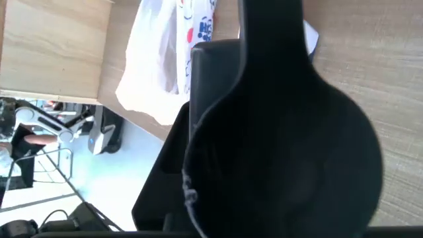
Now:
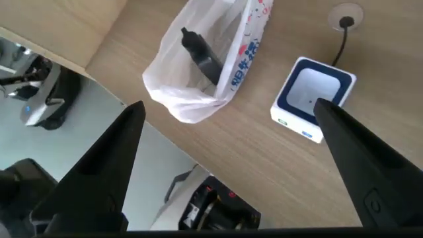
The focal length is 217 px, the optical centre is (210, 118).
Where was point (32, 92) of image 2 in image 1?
[89, 126]
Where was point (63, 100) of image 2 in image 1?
[114, 126]
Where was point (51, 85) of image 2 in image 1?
[100, 116]
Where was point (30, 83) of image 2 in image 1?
[86, 119]
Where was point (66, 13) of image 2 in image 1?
[61, 59]
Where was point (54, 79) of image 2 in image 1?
[101, 111]
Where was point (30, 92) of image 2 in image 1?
[88, 126]
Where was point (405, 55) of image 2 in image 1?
out of view
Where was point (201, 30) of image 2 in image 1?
[161, 28]
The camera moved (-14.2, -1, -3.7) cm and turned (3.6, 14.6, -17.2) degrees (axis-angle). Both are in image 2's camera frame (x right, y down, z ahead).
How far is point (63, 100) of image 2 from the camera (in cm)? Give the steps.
In image 1: (114, 126)
Lens distortion: small
Corrected for the turn = (114, 126) rotated by (-3.6, -14.6, 17.2) degrees = (39, 99)
Parallax in x = 39 − 63 = -24 px
Pixels from centre = 39 − 210 = -171 px
Depth = (focal length × move right − pixels from centre × move ahead) ÷ parallax = (217 × (-14.2) − (-171) × (-3.7)) ÷ (-24) = (-3081.4 − 632.7) ÷ (-24) = -3714.1 ÷ (-24) = 154.8 cm
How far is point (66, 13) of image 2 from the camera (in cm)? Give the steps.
In image 1: (61, 59)
Lens distortion: small
Corrected for the turn = (61, 59) rotated by (-3.6, -14.6, 17.2) degrees = (-3, 2)
Parallax in x = -3 − 66 = -69 px
Pixels from centre = -3 − 210 = -213 px
Depth = (focal length × move right − pixels from centre × move ahead) ÷ parallax = (217 × (-14.2) − (-213) × (-3.7)) ÷ (-69) = (-3081.4 − 788.1) ÷ (-69) = -3869.5 ÷ (-69) = 56.1 cm
